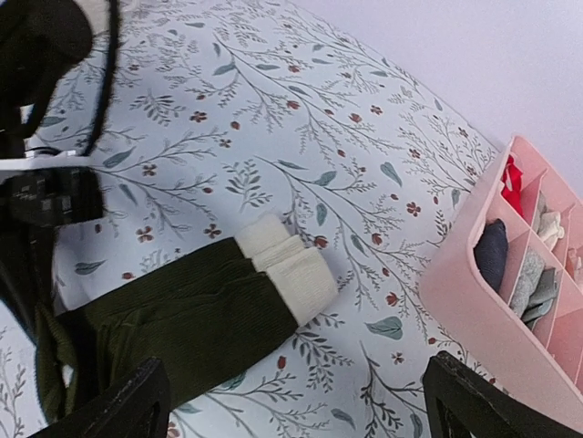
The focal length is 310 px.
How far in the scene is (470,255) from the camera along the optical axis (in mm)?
178

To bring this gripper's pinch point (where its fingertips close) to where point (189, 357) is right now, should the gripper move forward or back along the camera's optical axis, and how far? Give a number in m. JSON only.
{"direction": "forward", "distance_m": 0.080}

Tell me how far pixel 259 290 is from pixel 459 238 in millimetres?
153

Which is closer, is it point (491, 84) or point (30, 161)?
point (30, 161)

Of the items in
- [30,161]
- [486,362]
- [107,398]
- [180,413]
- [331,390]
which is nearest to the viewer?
[107,398]

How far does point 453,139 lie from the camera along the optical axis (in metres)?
0.38

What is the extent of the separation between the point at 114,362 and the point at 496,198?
1.076 ft

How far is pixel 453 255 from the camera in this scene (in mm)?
199

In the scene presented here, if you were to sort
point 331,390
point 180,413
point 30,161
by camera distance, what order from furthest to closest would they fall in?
1. point 331,390
2. point 180,413
3. point 30,161

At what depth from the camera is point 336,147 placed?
0.31 meters

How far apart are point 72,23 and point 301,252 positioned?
0.733 feet

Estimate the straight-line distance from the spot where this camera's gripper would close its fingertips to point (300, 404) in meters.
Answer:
0.12

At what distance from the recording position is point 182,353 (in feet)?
0.57

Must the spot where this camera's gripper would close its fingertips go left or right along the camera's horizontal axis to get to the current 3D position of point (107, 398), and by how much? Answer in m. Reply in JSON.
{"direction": "left", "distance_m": 0.051}

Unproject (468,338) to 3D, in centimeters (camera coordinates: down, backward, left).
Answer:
(10.1, -21.7, -14.7)

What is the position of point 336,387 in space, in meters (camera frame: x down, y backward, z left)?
(0.123, -0.200, -0.031)

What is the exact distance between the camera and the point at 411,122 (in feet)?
1.21

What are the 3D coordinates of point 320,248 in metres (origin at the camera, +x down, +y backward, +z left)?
(0.026, -0.252, -0.022)

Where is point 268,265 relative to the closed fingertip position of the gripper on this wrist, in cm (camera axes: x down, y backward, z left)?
(-1.9, -11.9, 1.8)

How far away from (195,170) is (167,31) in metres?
0.27

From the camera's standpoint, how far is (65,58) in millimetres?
126

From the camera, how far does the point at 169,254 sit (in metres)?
0.22

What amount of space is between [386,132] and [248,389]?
30.2 centimetres

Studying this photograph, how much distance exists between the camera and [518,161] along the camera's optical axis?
0.966 feet

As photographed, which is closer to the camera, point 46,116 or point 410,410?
point 410,410

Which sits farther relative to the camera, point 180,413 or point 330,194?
point 330,194

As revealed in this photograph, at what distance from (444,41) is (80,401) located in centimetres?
55.6
